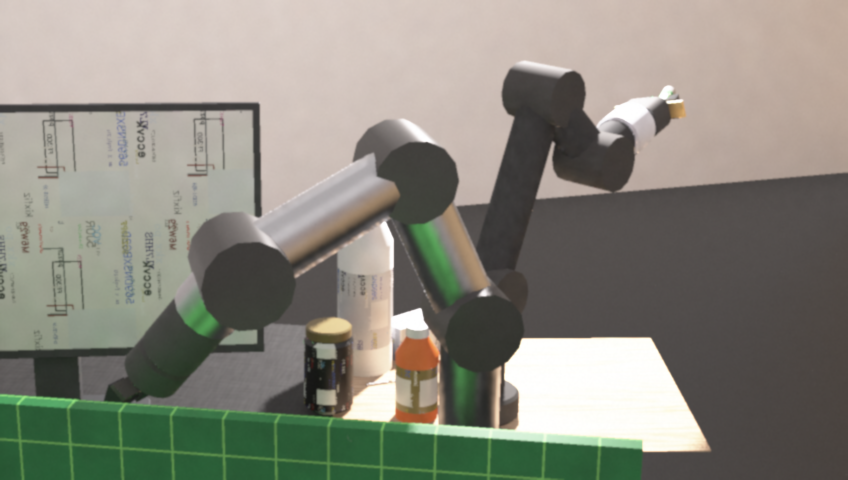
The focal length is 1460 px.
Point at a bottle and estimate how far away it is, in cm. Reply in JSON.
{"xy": [368, 299], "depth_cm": 198.9}
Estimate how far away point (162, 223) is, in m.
1.78
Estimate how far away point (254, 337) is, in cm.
183.9
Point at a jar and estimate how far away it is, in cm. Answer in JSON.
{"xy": [328, 365], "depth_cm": 187.9}
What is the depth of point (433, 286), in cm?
165.6
